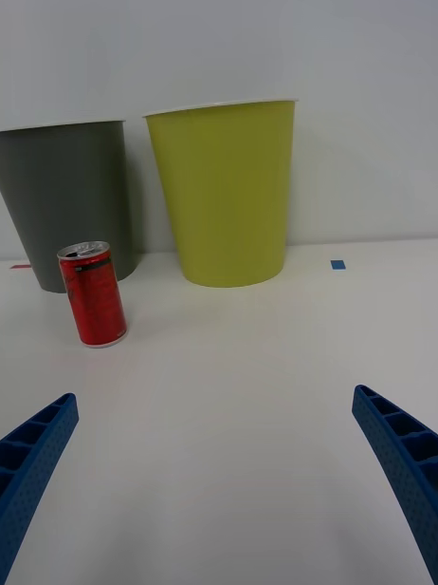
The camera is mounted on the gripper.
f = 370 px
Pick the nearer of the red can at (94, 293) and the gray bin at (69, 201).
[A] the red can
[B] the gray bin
[A]
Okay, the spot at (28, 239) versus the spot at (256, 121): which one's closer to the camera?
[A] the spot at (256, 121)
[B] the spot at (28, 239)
[A]
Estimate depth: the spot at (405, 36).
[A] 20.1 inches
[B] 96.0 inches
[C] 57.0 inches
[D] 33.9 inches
[A]
